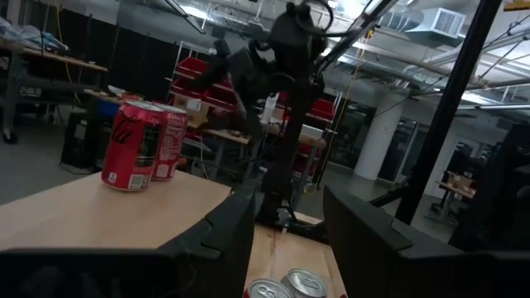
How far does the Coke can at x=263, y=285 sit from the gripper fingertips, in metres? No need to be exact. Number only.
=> 0.26
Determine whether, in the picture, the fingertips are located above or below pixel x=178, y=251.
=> above
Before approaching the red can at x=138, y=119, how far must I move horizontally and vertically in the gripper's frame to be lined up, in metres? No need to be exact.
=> left: 0.18, down: 0.03
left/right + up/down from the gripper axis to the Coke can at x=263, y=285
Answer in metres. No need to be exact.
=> left: 0.01, down: 0.21
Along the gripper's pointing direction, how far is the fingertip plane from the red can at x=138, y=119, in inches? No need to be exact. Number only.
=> 10
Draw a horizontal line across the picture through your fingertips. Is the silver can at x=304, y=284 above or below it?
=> below
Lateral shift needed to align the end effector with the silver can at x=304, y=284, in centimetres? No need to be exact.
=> right: 4
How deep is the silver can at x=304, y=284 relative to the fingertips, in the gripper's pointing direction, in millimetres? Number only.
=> 170
